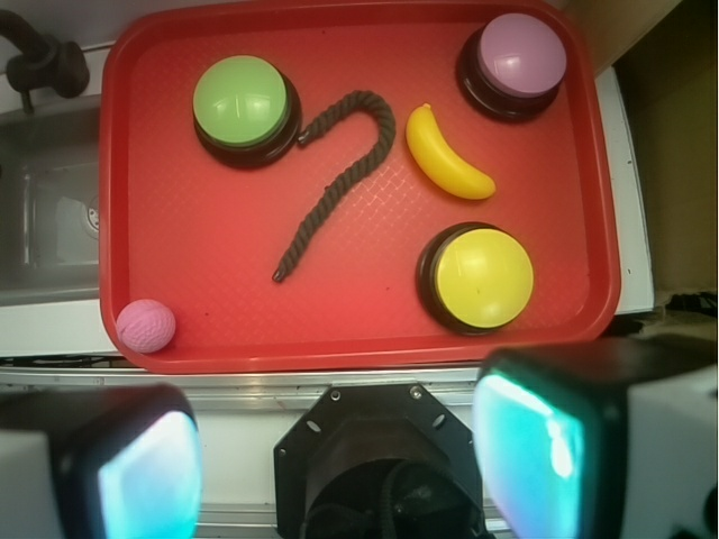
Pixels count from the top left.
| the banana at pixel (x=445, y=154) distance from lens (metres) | 0.283 |
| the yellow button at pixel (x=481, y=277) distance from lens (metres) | 0.272 |
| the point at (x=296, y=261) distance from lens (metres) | 0.300 |
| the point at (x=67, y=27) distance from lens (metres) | 0.303 |
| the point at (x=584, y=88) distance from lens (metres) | 0.295 |
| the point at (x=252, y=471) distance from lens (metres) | 0.298 |
